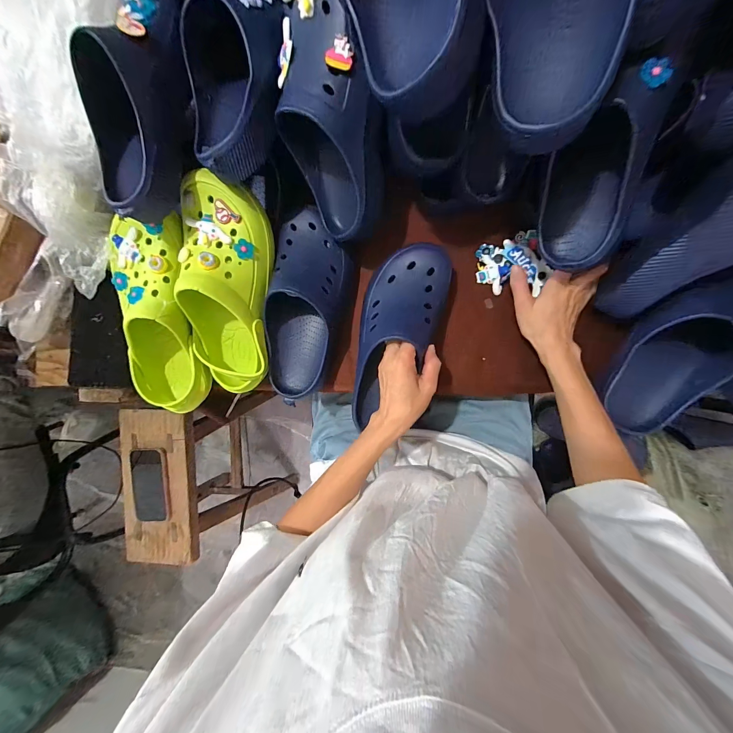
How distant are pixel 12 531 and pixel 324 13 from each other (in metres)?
1.18

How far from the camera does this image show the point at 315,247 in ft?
1.44

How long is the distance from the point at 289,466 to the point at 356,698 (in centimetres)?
108.0

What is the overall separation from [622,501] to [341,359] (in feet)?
1.26

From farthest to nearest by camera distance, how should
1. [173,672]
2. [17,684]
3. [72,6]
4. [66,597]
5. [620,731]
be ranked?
1. [66,597]
2. [17,684]
3. [72,6]
4. [173,672]
5. [620,731]

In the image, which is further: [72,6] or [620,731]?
[72,6]

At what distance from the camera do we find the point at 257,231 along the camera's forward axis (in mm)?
416

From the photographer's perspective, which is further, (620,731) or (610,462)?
(610,462)

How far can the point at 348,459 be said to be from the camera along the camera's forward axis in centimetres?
39.8

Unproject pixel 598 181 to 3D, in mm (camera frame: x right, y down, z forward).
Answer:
(259, -206, 350)

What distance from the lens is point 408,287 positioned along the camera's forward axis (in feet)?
1.37

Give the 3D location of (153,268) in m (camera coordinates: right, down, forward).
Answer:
(-0.274, -0.126, 0.405)

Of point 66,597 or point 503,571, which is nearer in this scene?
point 503,571

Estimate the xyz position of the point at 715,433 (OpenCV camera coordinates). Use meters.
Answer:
(0.999, 0.191, 0.900)

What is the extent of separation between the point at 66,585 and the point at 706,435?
7.999 feet

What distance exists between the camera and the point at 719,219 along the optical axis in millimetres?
297

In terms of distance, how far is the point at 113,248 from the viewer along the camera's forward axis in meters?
0.42

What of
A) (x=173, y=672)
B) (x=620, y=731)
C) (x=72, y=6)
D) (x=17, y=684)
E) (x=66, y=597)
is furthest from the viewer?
(x=66, y=597)

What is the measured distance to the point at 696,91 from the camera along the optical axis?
1.067ft

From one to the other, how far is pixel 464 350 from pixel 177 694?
45.5 cm

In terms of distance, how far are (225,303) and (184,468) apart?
19.65 inches

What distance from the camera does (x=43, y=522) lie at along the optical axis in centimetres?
81.5

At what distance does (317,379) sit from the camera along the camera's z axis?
45.7 centimetres
